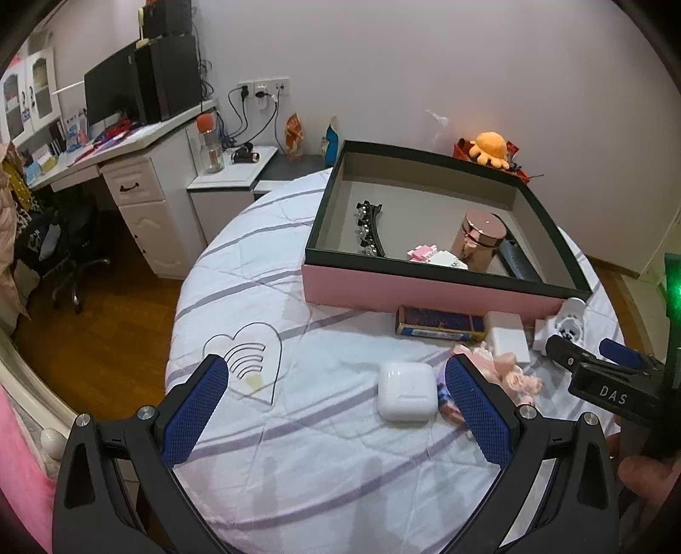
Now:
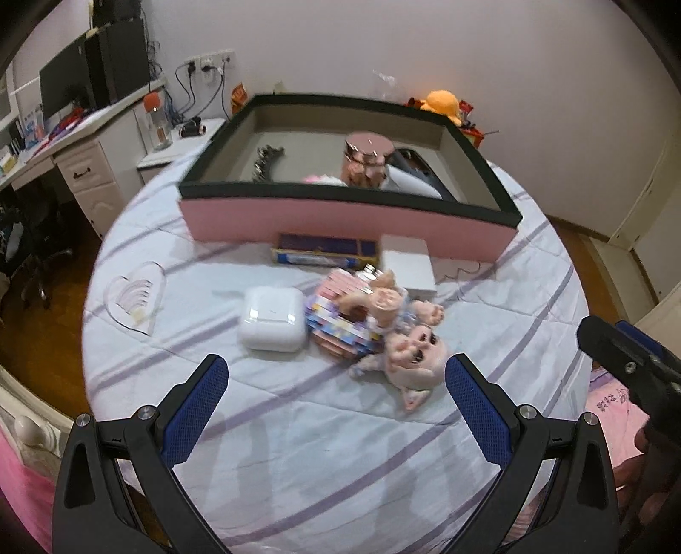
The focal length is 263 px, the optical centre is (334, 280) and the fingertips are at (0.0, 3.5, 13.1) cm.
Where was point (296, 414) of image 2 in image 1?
[425, 472]
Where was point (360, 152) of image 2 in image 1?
[477, 231]
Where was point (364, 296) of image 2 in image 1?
[490, 374]
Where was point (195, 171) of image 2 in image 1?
[313, 234]
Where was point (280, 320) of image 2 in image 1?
[419, 395]
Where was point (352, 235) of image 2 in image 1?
[464, 310]
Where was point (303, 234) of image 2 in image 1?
[423, 308]
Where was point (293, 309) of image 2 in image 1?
[429, 385]
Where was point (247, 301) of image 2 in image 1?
[386, 376]
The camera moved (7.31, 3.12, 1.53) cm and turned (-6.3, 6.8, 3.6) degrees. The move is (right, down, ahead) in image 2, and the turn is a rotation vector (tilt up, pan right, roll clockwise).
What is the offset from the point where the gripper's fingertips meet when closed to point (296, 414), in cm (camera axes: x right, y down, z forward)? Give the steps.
In image 1: (425, 472)
Lens distortion: too large to triangulate
Depth ≈ 13.6 cm
Right of the camera ≈ -2.2 cm
Down from the camera ≈ 7.6 cm
Offset = (right, down, depth) − fingertips = (-2.2, 7.6, 13.6) − (0.0, 3.5, 13.1) = (-2.2, 4.1, 0.5) cm
Between the fingers? no
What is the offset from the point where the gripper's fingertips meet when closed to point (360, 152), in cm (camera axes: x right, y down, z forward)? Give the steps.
In image 1: (477, 231)
Lens distortion: too large to triangulate
Depth ≈ 20.8 cm
Right of the camera ≈ 2.2 cm
Down from the camera ≈ -11.1 cm
Offset = (right, down, depth) − fingertips = (2.2, -11.1, 20.8) − (0.0, 3.5, 13.1) = (2.2, -14.6, 7.7) cm
Between the fingers? no
